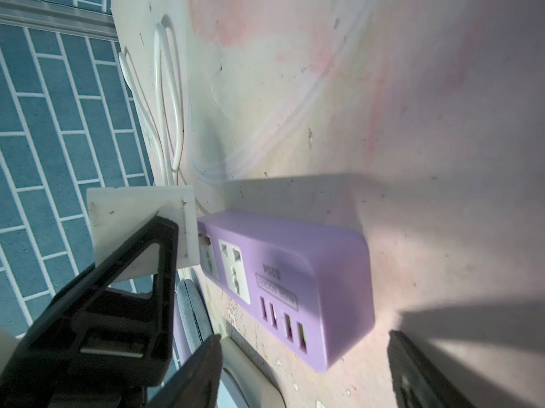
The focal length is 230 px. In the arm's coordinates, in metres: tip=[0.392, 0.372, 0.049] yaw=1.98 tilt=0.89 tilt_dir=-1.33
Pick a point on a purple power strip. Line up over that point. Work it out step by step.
Purple power strip: pixel (290, 268)
Where the gripper would land: (300, 342)
Offset right in the image: about -0.006 m
Offset up in the image: about 0.030 m
Image right, in the arm's axes = (cos(yaw), sin(yaw)) = (cos(1.98), sin(1.98)) = (-0.398, 0.917)
Image up, in the arm's axes = (-sin(yaw), cos(yaw)) = (-0.917, -0.398)
Move = offset right * image right + offset up * image up = -0.006 * (-0.398, 0.917) + 0.030 * (-0.917, -0.398) = (-0.025, -0.017) m
Target = tip + move = (0.392, 0.372) + (-0.025, -0.017) = (0.367, 0.355) m
Distance to move = sqrt((-0.025)^2 + (-0.017)^2) = 0.030 m
Lined up to begin with (within 0.02 m)? 0.030 >= 0.02, so no
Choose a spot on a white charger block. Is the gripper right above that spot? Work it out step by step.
White charger block: pixel (120, 207)
Where the gripper would land: (300, 342)
Offset right in the image: about -0.093 m
Offset up in the image: about 0.040 m
Image right, in the arm's axes = (cos(yaw), sin(yaw)) = (cos(1.98), sin(1.98)) = (-0.398, 0.917)
Image up, in the arm's axes = (-sin(yaw), cos(yaw)) = (-0.917, -0.398)
Move = offset right * image right + offset up * image up = -0.093 * (-0.398, 0.917) + 0.040 * (-0.917, -0.398) = (0.000, -0.101) m
Target = tip + move = (0.392, 0.372) + (0.000, -0.101) = (0.392, 0.271) m
Distance to move = sqrt(0.000^2 + (-0.101)^2) = 0.101 m
Lined up (within 0.02 m)? 0.101 >= 0.02, so no
